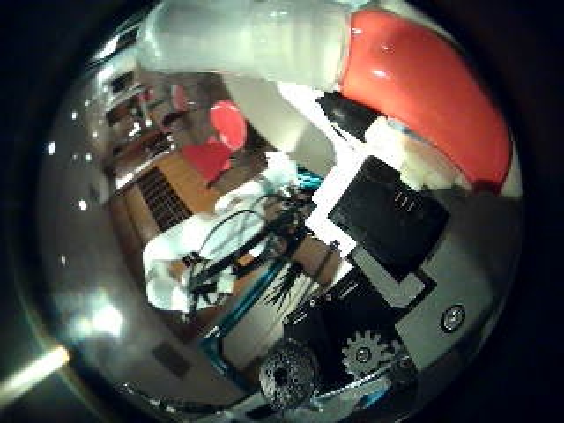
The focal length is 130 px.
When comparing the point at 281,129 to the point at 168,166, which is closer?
the point at 281,129

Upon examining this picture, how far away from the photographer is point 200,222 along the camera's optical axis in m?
0.292

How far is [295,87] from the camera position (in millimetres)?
259

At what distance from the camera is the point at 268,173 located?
48.8 cm

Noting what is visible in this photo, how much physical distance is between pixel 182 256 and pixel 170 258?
3.4 centimetres

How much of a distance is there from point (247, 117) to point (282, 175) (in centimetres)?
25.1

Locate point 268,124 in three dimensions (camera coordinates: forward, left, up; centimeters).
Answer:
(38.2, 3.5, 26.4)

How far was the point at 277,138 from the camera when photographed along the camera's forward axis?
39.9cm

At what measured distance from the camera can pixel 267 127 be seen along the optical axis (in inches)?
15.52

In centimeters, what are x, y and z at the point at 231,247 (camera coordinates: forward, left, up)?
(30.9, 11.6, -9.6)

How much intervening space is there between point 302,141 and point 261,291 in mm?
608

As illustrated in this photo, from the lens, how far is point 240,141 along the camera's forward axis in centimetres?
101.1

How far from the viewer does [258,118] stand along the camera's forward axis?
390 millimetres

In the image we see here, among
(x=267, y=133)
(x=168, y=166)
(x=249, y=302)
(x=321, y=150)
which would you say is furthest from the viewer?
(x=168, y=166)

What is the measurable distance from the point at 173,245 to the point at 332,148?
1.539 ft

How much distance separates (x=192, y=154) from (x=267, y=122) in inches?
36.44

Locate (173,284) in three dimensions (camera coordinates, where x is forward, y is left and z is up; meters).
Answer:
(0.245, 0.262, -0.189)

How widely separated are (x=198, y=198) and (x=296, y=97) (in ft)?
11.255

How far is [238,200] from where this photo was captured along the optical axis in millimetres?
381

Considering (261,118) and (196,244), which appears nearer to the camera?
(196,244)

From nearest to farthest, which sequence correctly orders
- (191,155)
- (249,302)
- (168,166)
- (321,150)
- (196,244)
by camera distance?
(196,244) → (321,150) → (249,302) → (191,155) → (168,166)

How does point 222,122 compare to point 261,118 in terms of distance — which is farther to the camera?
point 222,122

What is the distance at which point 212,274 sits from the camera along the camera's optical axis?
233 millimetres
